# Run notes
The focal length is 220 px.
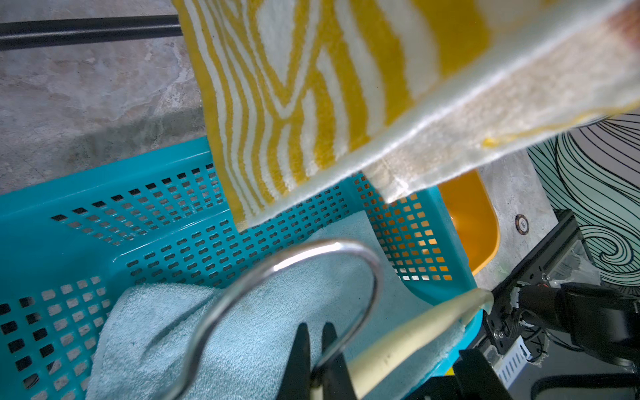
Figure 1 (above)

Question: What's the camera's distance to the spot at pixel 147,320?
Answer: around 19.9 centimetres

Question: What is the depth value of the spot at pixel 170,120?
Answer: around 26.0 centimetres

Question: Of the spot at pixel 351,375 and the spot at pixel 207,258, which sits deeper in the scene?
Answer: the spot at pixel 207,258

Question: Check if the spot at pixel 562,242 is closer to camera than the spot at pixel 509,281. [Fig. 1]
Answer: no

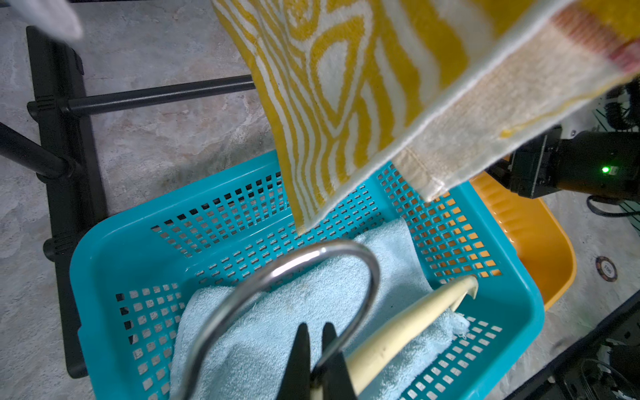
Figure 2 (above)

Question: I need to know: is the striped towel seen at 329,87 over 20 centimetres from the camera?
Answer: no

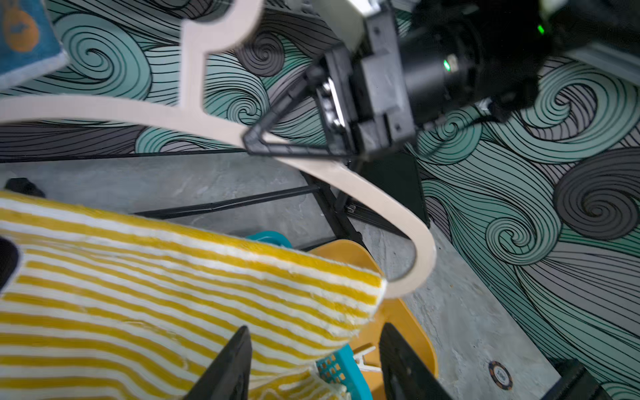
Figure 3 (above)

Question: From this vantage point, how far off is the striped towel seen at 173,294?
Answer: around 18.8 centimetres

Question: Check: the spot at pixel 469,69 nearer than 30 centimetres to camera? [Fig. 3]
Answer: yes

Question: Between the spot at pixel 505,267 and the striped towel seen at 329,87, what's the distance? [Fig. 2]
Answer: around 25.5 centimetres

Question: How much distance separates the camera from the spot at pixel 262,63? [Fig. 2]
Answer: around 17.3 centimetres

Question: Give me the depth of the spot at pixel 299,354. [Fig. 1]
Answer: around 7.4 centimetres

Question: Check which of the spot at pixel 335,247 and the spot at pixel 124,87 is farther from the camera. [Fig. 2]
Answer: the spot at pixel 124,87

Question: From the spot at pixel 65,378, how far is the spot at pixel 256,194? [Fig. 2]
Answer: around 24.9 centimetres

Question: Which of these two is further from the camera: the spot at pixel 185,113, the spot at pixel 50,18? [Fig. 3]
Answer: the spot at pixel 50,18

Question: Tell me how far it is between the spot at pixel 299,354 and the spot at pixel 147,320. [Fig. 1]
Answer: around 19.7 centimetres

